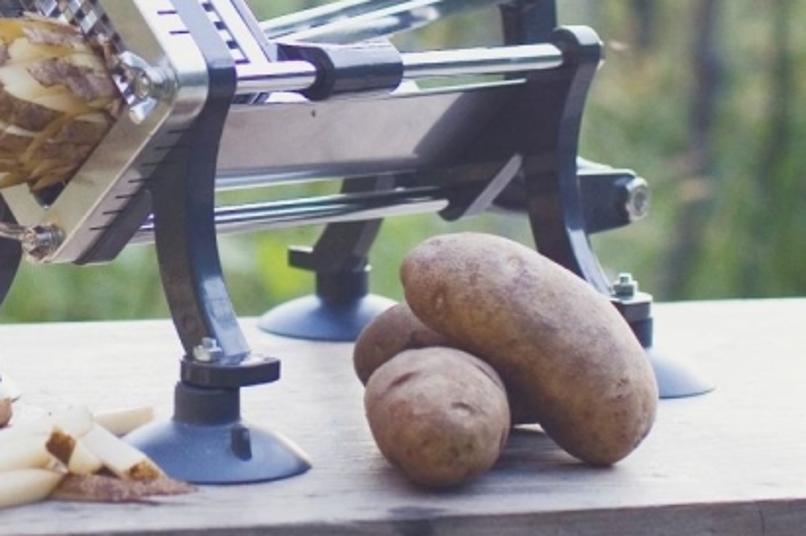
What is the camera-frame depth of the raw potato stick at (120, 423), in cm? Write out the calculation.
Opposite edges: (94, 421), (154, 414)
Physical span across the line of sight: about 2.3 cm
Span in pixels = sqrt((154 - 94)^2 + (421 - 414)^2) = 60 px
Focal length: about 2870 px
Depth = focal length * physical span / span in pixels = 2870 * 2.3 / 60 = 110.0 cm
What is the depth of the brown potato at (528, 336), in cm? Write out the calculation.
Opposite edges: (423, 241), (645, 439)
Physical span across the line of sight: about 11.2 cm
Span in pixels = sqrt((645 - 423)^2 + (439 - 241)^2) = 297 px
Depth = focal length * physical span / span in pixels = 2870 * 11.2 / 297 = 108.2 cm
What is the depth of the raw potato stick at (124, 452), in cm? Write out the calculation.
Opposite edges: (84, 433), (154, 479)
Physical span across the line of sight: about 3.0 cm
Span in pixels = sqrt((154 - 84)^2 + (479 - 433)^2) = 84 px
Depth = focal length * physical span / span in pixels = 2870 * 3.0 / 84 = 102.5 cm
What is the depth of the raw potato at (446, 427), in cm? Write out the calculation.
Opposite edges: (366, 417), (510, 417)
Physical span across the line of sight: about 5.3 cm
Span in pixels = 510 - 366 = 144 px
Depth = focal length * physical span / span in pixels = 2870 * 5.3 / 144 = 105.6 cm
